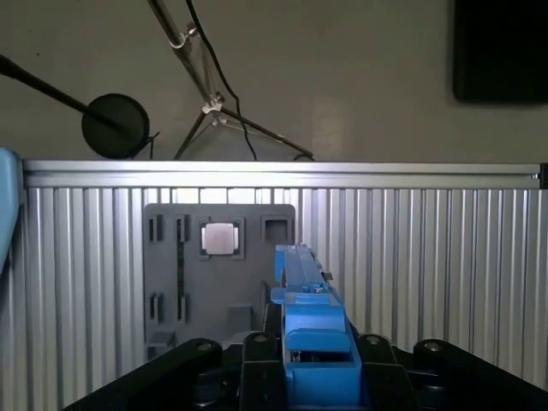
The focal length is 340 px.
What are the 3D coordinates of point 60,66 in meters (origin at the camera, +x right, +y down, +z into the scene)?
(-0.779, -0.526, 1.224)

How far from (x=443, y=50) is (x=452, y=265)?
1.191 metres

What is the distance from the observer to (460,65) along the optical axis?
4.334 feet

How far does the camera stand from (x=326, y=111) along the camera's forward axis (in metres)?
1.306

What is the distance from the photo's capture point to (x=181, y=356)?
0.339 ft

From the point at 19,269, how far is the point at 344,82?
1.207m

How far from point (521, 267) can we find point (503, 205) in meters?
0.099

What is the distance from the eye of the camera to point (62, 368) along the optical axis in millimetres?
458

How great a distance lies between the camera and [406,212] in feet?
1.633

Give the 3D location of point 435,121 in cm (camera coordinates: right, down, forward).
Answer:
(64.3, -35.4, 134.0)

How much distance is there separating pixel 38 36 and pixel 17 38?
0.243ft

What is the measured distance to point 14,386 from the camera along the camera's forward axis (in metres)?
0.454

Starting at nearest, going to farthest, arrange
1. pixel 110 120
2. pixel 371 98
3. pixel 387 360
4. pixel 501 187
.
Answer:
pixel 387 360 < pixel 501 187 < pixel 110 120 < pixel 371 98

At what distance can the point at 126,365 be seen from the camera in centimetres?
46.5

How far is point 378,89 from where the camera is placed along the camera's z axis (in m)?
1.325

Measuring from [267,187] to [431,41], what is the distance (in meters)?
1.259

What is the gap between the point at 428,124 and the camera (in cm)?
133.7

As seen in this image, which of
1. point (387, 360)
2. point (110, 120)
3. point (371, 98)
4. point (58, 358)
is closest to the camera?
point (387, 360)

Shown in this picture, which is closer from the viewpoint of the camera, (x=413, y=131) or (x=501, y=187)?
(x=501, y=187)

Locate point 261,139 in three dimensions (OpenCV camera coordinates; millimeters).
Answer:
(-45, -266, 1269)

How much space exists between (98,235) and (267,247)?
0.232 m

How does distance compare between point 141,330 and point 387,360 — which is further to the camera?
point 141,330

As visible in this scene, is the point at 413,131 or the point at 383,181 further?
the point at 413,131
